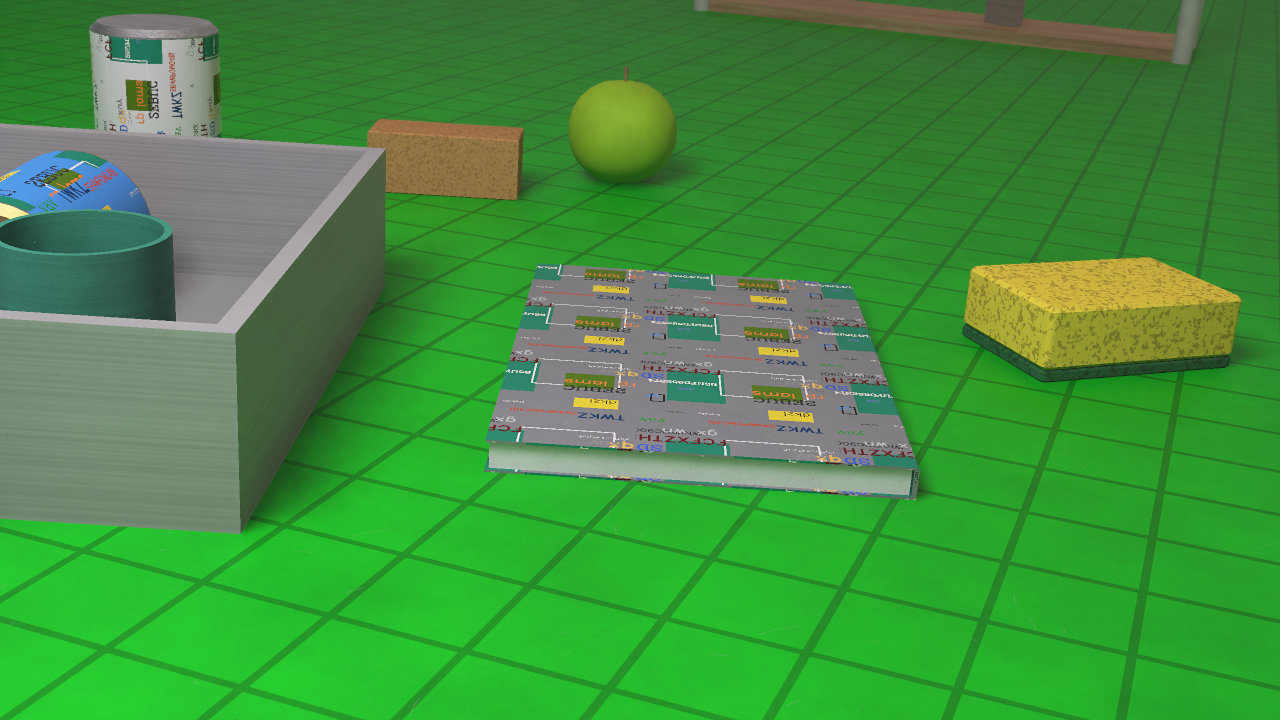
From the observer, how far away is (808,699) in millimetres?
473

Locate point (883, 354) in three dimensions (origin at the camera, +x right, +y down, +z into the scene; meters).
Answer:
(0.122, -0.003, 0.781)

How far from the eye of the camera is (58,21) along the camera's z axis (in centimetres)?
162.3

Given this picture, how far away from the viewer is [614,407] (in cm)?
65.3

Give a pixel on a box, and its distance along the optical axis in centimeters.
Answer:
[450,158], 101.9 centimeters

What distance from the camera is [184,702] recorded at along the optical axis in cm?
45.0

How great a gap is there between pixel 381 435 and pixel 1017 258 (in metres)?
0.482

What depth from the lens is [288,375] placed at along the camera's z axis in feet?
2.013

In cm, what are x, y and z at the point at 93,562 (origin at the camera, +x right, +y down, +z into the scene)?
(-18.4, 6.8, 52.6)

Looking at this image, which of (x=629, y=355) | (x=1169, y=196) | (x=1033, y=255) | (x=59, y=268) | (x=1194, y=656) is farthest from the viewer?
(x=1169, y=196)

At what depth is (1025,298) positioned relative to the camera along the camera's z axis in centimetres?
76.3

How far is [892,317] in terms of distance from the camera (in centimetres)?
84.0

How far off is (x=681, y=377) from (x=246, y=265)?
0.268 metres

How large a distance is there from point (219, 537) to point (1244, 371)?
1.699 ft

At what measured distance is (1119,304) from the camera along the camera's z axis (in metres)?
0.758

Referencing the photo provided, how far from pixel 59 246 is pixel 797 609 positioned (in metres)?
0.338

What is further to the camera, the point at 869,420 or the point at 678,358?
the point at 678,358

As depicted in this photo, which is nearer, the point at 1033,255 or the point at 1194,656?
the point at 1194,656
